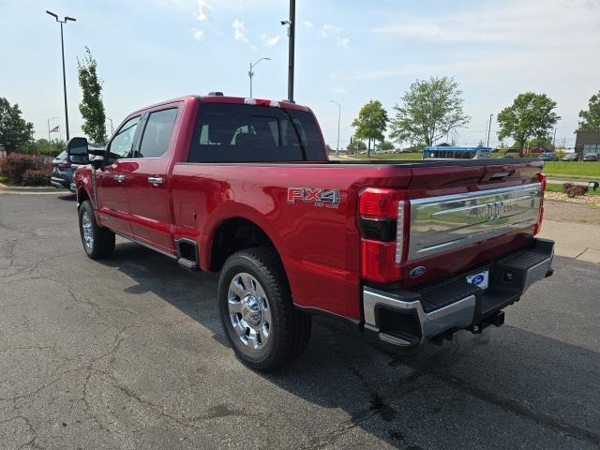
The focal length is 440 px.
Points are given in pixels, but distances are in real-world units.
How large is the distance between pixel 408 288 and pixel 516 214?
50.1 inches

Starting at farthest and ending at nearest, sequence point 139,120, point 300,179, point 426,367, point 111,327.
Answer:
point 139,120
point 111,327
point 426,367
point 300,179

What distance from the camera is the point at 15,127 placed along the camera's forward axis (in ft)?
234

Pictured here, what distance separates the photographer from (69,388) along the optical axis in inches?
115

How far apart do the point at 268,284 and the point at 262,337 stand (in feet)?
1.57

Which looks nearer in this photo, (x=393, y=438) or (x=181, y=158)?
(x=393, y=438)

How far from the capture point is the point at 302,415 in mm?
2688

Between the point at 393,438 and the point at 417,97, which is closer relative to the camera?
the point at 393,438

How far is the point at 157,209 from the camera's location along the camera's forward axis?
165 inches

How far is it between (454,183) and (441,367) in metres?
1.54

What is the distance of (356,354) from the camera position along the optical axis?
3508 millimetres

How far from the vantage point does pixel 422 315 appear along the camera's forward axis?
7.19ft

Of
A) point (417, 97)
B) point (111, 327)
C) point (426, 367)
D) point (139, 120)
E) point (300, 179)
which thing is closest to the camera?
point (300, 179)

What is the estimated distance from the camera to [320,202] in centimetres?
245

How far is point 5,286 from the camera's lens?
508 cm

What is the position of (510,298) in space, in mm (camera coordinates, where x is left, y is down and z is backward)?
(-1401, 490, -2908)

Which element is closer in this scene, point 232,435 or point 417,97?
point 232,435

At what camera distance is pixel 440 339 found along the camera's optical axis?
2.52 meters

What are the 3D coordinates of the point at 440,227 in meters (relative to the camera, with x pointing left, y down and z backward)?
(-0.77, 0.01, -2.41)

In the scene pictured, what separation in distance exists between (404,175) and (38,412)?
2576 millimetres

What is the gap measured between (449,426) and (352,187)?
1.55m

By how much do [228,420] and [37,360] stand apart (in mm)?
1715

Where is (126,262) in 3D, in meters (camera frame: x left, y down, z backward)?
(2.45, 0.53, -6.15)
